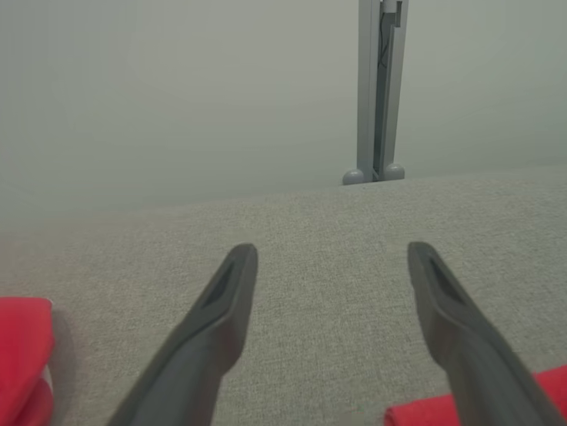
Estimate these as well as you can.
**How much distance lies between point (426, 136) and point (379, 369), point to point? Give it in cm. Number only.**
56

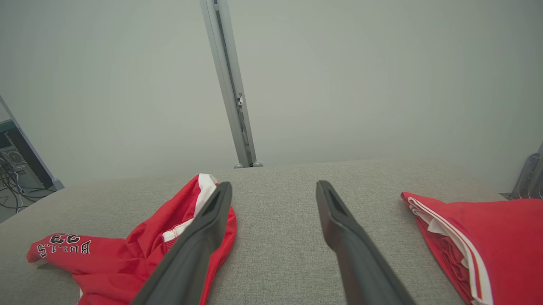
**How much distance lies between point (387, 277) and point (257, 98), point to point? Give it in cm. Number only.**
71

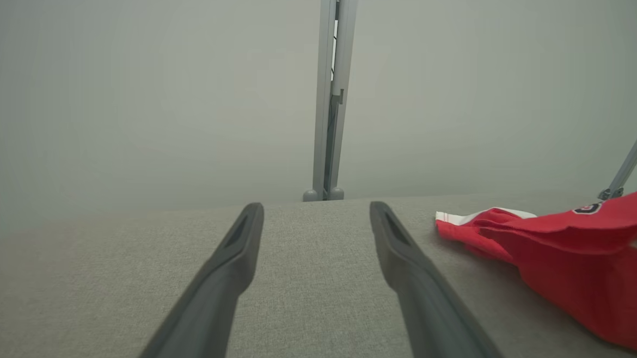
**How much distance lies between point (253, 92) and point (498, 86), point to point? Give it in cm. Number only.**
62

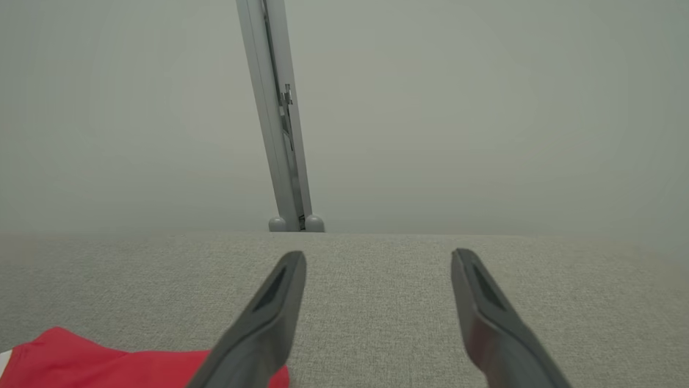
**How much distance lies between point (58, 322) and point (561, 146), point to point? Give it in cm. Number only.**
72

